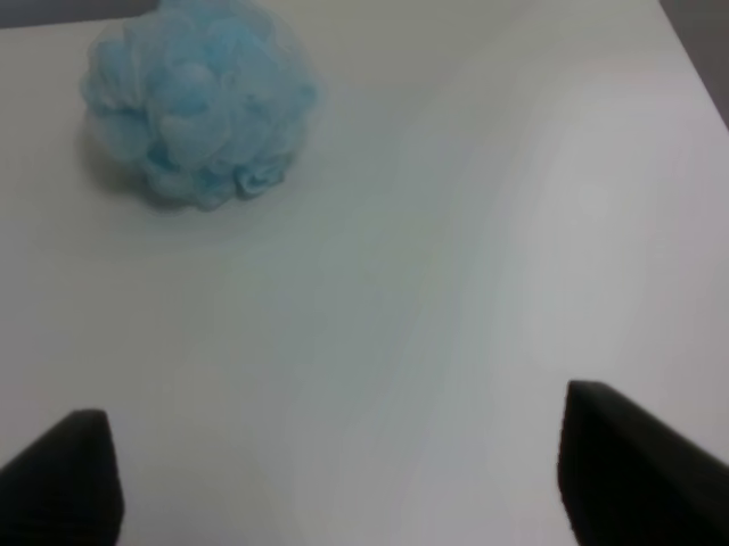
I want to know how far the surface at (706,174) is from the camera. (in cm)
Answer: 48.0cm.
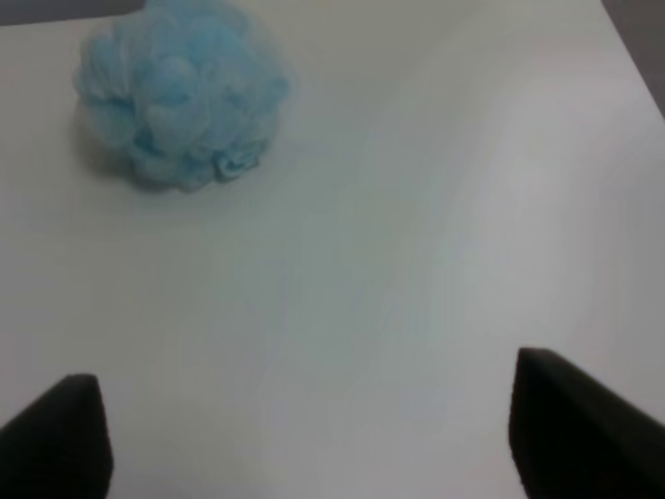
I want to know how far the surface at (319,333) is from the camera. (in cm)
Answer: 40.5cm.
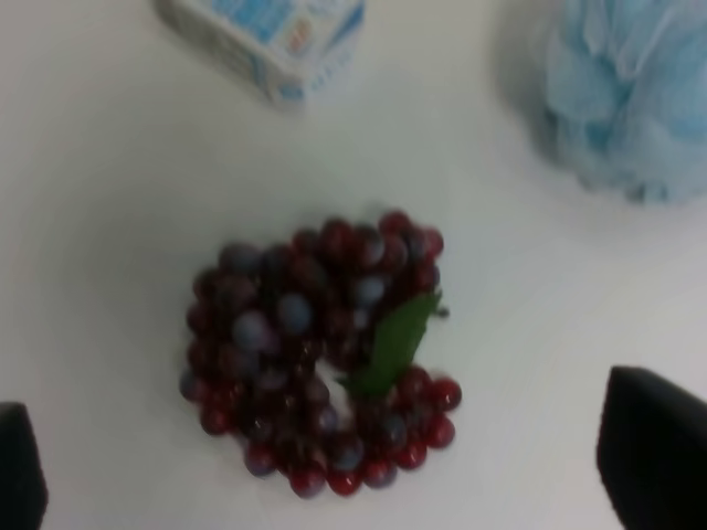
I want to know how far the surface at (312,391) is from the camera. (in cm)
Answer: 33.3cm.
